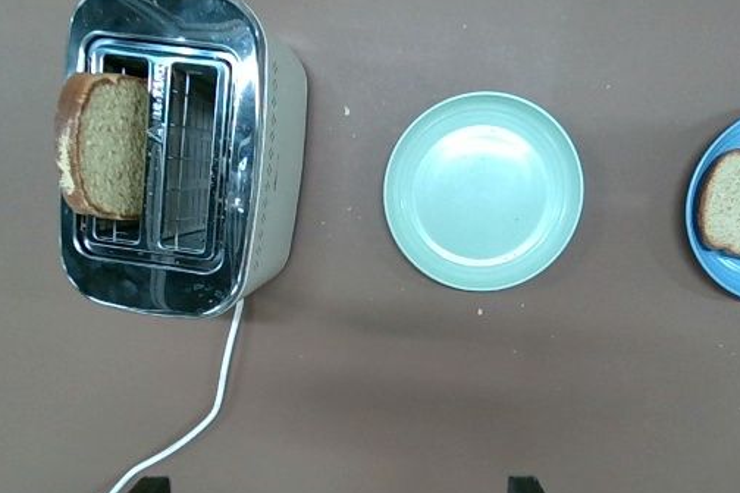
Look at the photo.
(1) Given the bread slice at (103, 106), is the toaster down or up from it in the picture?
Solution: down
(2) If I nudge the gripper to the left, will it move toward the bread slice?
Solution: yes
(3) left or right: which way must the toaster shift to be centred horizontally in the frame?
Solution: right
